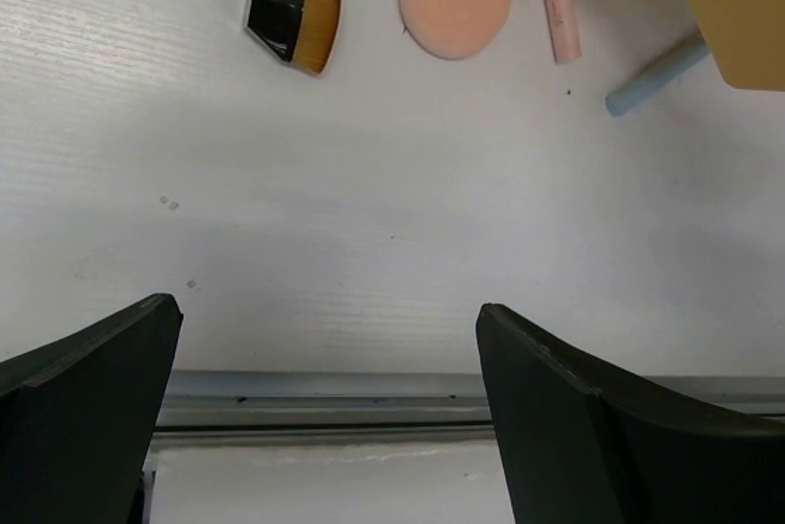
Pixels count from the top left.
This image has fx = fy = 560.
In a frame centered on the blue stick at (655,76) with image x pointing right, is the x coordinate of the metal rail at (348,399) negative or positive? negative
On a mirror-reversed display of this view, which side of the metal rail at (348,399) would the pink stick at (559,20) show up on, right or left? left
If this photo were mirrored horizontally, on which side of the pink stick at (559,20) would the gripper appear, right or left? right
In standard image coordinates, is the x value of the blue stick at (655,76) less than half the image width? no
